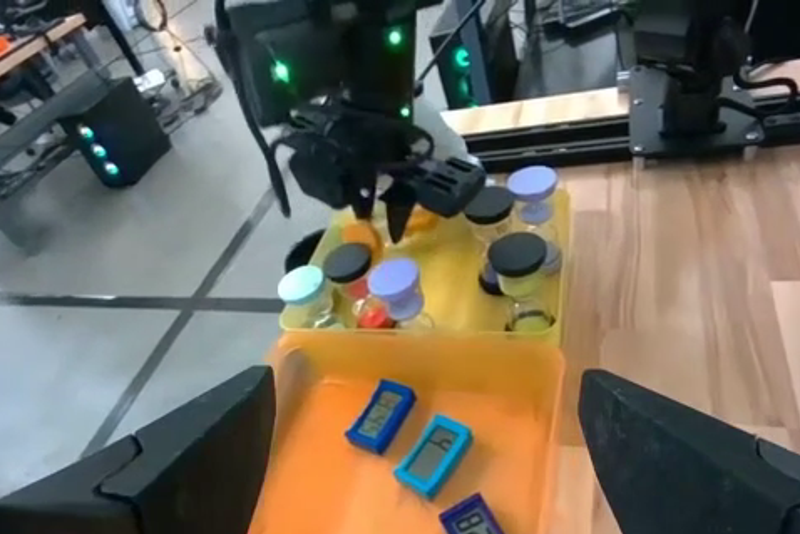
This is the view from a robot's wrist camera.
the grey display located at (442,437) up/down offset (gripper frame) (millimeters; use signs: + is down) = 189
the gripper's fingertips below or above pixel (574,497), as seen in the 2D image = above
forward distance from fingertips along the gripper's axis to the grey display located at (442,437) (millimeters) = 273
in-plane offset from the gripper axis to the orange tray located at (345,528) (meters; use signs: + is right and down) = (-0.04, 0.25)
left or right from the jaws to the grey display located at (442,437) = right
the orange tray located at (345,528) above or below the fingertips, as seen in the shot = below
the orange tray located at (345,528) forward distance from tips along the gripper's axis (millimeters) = 236
